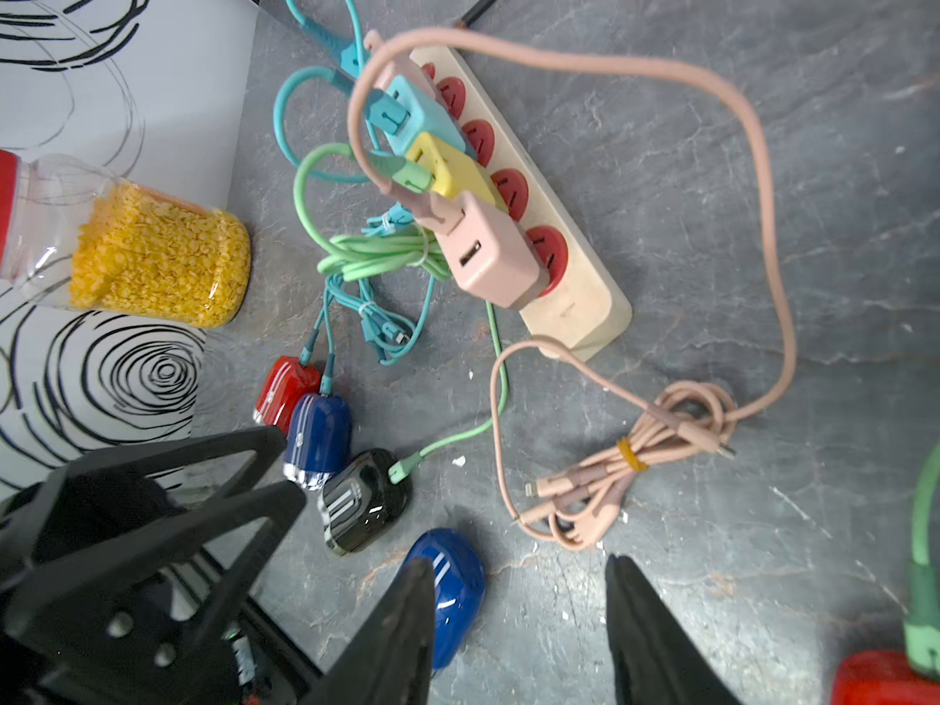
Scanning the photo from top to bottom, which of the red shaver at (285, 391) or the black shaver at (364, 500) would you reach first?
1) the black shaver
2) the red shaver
2) the red shaver
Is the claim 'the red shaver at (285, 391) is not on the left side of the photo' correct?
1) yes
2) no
2) no
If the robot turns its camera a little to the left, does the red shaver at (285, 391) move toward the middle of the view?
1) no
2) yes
2) yes
